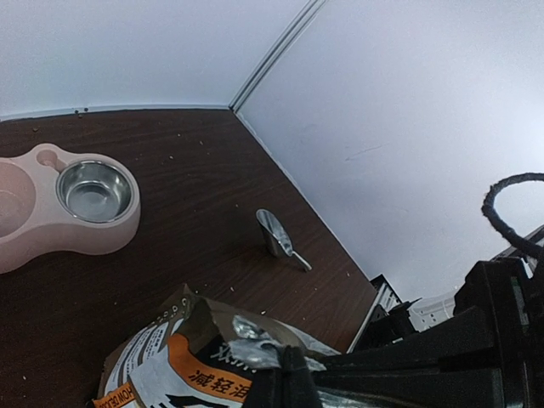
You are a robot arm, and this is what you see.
Right now, the pink double bowl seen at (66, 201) is 0.385 m from the gripper tips.
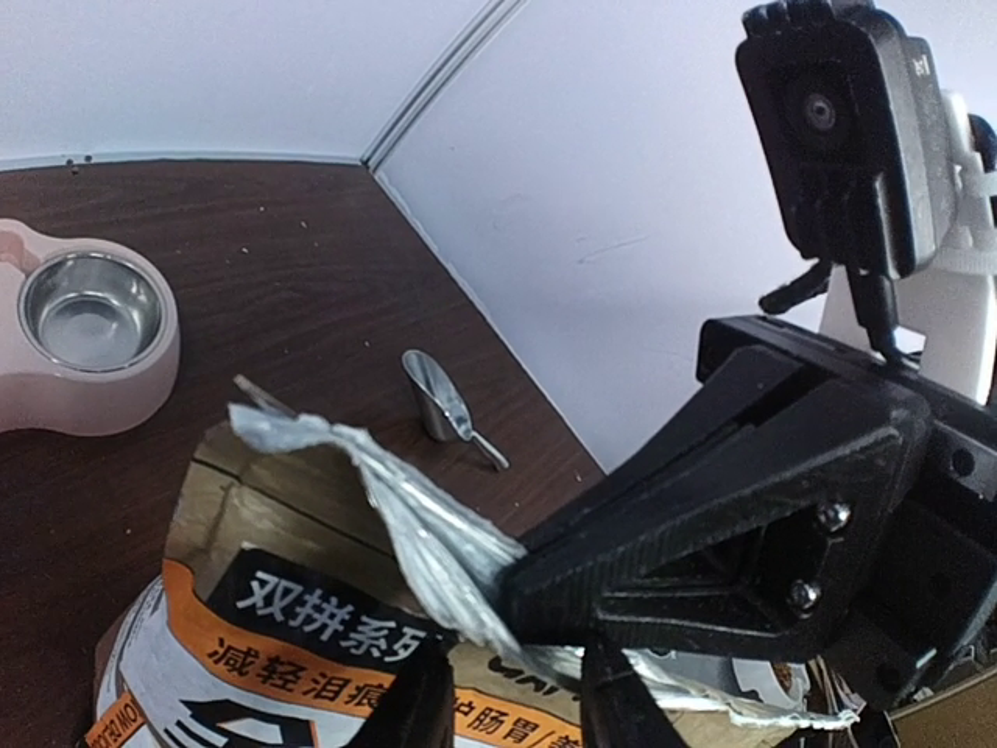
Right now, the pink double bowl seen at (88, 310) is 0.418 m from the gripper tips.
